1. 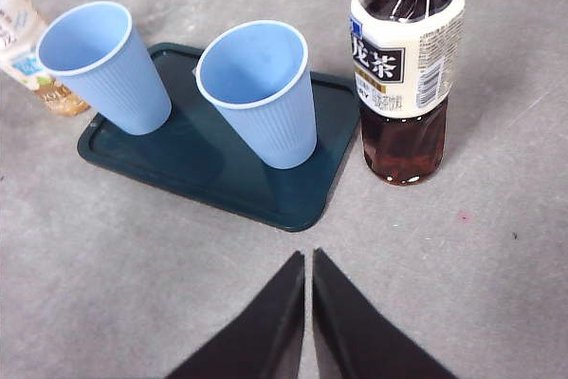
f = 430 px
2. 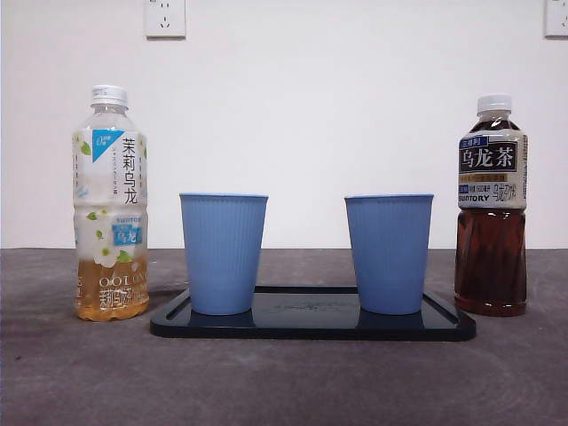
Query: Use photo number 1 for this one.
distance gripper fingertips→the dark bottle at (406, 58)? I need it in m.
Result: 0.146 m.
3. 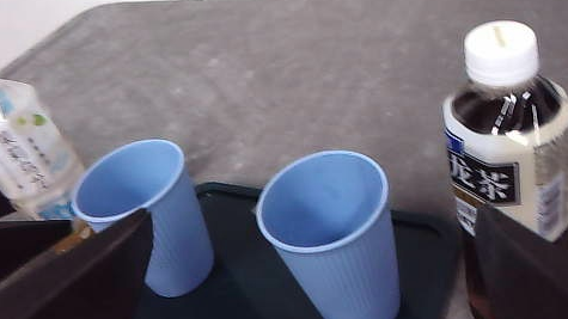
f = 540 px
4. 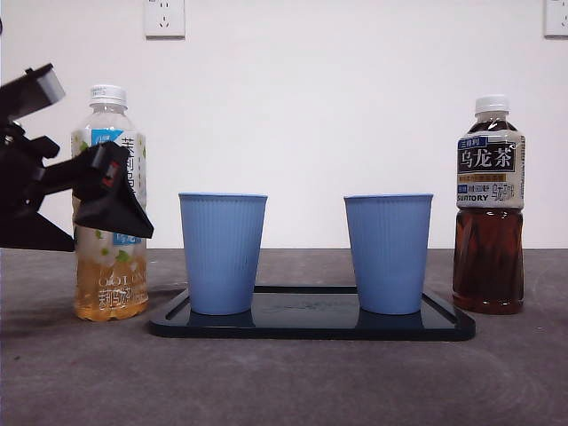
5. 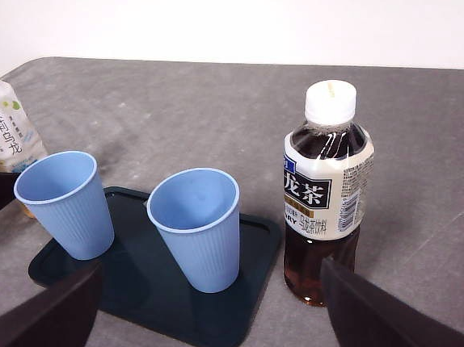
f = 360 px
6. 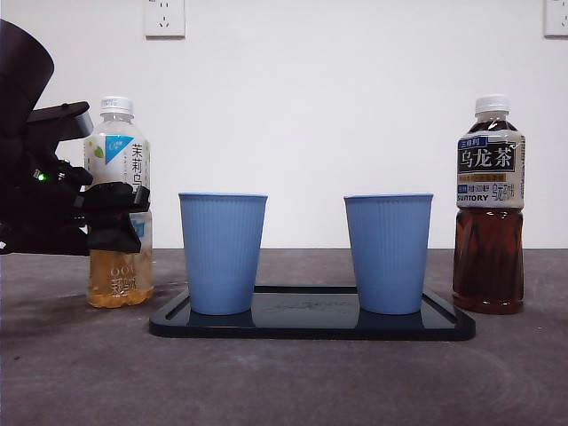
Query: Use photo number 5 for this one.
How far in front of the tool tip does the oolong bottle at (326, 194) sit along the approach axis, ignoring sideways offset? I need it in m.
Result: 0.122 m.
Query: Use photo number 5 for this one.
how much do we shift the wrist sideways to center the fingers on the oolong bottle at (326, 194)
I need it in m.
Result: 0.077 m right.
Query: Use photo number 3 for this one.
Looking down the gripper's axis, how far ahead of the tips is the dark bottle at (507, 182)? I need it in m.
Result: 0.114 m.
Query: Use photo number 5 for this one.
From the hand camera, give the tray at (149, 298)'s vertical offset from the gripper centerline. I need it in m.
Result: 0.171 m down.
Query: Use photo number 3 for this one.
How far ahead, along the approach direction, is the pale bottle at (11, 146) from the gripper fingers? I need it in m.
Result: 0.272 m.
